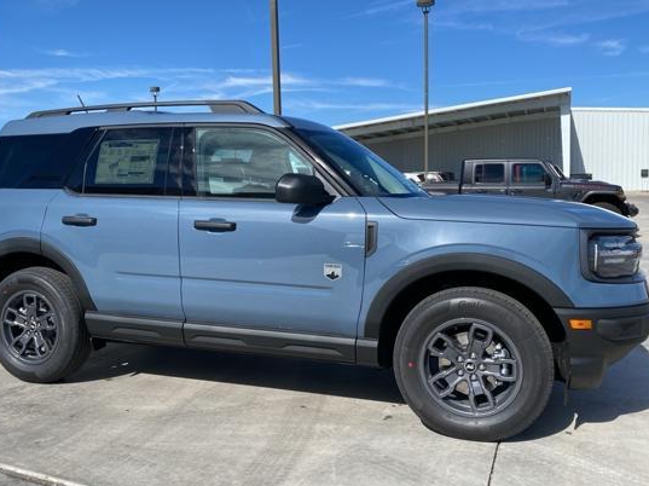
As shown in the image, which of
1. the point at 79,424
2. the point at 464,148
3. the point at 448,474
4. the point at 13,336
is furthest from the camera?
the point at 464,148

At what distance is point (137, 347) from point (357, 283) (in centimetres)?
287

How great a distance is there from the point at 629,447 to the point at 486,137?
37255 mm

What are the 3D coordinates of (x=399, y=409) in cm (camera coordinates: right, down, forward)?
(49, 108, 419)

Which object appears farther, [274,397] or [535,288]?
[274,397]

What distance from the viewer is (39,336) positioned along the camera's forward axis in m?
4.71

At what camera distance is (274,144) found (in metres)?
4.13

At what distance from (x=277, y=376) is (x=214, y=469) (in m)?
1.58

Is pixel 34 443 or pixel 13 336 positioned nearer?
pixel 34 443

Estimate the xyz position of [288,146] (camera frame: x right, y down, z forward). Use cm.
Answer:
(-23, -61, 408)

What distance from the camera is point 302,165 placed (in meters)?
4.03

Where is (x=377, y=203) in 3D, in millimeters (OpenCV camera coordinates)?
(313, -232, 3803)

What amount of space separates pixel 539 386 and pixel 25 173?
3852 mm

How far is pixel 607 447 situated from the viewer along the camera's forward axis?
358 cm

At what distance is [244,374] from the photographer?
495 centimetres

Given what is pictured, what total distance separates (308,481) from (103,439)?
51.5 inches

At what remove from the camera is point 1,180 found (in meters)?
4.85

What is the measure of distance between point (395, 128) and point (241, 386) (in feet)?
114

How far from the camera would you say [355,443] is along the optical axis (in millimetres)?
3645

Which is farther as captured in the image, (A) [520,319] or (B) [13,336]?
(B) [13,336]

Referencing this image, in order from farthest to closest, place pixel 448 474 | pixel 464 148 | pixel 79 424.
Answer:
pixel 464 148 → pixel 79 424 → pixel 448 474

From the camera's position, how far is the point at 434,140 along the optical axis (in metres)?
41.1

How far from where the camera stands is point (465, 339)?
3697mm
